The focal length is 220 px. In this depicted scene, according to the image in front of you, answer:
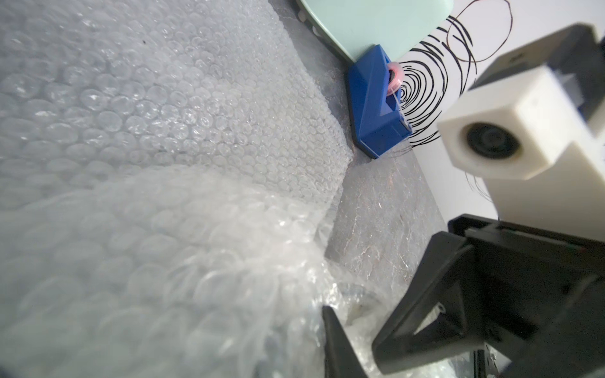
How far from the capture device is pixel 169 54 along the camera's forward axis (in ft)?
0.431

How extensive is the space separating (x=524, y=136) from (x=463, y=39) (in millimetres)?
605

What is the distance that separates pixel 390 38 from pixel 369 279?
0.321 metres

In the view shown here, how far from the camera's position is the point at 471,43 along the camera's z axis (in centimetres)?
50.0

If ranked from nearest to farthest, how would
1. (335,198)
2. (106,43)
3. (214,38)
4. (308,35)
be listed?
1. (106,43)
2. (214,38)
3. (335,198)
4. (308,35)

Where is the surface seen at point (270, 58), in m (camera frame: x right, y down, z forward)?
(-0.030, -0.114, 0.201)

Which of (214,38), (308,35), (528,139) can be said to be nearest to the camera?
(528,139)

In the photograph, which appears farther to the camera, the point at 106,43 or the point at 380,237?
the point at 380,237

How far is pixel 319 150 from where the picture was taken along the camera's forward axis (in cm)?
21.6

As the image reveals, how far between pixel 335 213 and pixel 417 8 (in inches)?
11.58

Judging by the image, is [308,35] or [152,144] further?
[308,35]

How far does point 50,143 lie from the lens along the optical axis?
8.4 cm

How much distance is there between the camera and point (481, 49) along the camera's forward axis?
1.624 feet

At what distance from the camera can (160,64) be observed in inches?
4.95

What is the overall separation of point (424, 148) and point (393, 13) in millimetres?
360

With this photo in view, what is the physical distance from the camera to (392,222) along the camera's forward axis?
0.978 feet

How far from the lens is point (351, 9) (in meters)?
0.282

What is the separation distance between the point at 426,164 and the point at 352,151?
1.264ft

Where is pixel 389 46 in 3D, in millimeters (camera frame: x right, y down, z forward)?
(135, -206, 334)

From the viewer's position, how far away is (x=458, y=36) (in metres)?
0.506

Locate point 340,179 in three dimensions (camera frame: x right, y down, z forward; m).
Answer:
(0.040, -0.009, 0.230)

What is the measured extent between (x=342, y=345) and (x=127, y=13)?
0.598 feet

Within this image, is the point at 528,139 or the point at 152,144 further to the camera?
the point at 152,144
